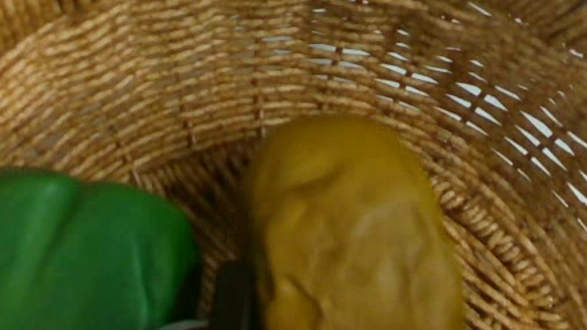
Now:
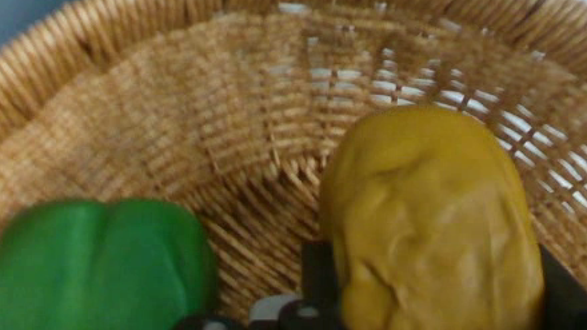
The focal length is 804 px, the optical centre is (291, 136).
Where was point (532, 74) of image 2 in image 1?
[565, 75]
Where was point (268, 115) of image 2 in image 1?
[260, 90]
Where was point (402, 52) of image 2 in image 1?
[419, 35]
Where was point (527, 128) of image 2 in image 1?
[548, 134]
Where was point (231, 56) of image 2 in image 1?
[225, 20]
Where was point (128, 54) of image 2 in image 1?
[107, 6]
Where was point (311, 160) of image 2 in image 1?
hidden
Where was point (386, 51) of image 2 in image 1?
[400, 32]
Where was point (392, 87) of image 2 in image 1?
[402, 73]
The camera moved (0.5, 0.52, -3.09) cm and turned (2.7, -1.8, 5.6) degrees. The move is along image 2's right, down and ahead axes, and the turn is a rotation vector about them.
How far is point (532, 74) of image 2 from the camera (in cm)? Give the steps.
Same point in image 1: (565, 75)
Lens distortion: small
With the camera's turn undone = (565, 75) rotated by (-2.7, 1.8, -5.6) degrees = (587, 85)
Shift in x = 587 - 532 = 55 px
Pixels from centre = 587 - 291 = 296 px
Depth = (focal length * move right - pixels from centre * move ahead) / shift = (804 * 0.5 - 296 * (-3.09)) / 55 = (402 - (-914.64)) / 55 = 1316.64 / 55 = 23.9 cm
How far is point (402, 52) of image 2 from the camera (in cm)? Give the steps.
Same point in image 1: (419, 35)
Lens distortion: small
With the camera's turn undone = (419, 35) rotated by (-2.7, 1.8, -5.6) degrees = (436, 60)
Shift in x = 436 - 402 = 34 px
Pixels from centre = 436 - 291 = 145 px
Depth = (focal length * move right - pixels from centre * move ahead) / shift = (804 * 0.5 - 145 * (-3.09)) / 34 = (402 - (-448.05)) / 34 = 850.05 / 34 = 25.0 cm
